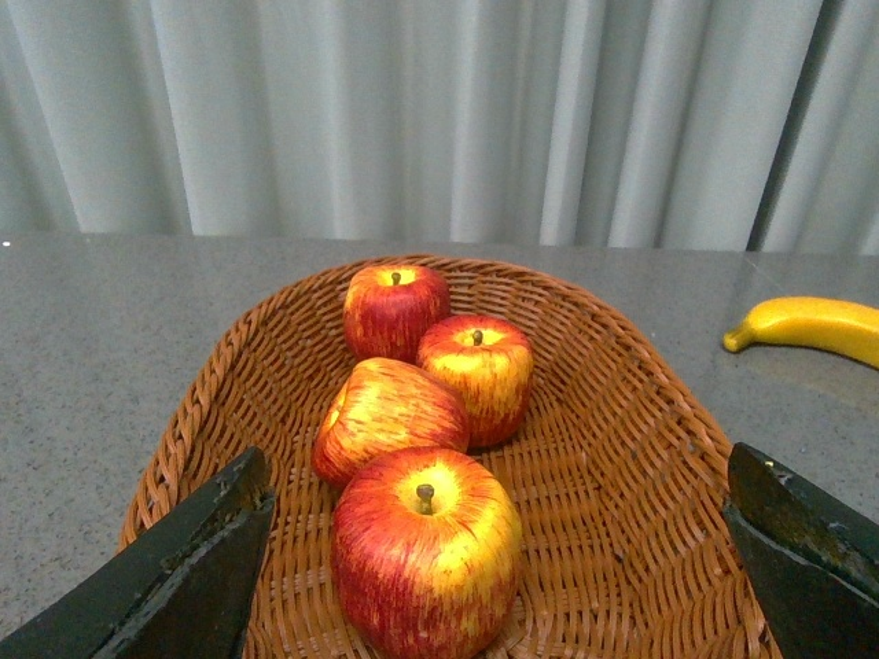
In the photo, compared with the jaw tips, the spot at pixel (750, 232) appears higher.
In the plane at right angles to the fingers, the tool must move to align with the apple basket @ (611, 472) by 80 mm to the right and 132 mm down.
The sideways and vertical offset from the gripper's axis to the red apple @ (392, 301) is 36 mm to the left and 75 mm down.
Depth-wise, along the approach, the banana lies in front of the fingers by 292 mm.
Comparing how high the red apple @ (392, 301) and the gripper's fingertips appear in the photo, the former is higher.
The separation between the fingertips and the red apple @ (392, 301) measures 231 mm.
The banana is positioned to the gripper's right.
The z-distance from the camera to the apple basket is 281 mm.
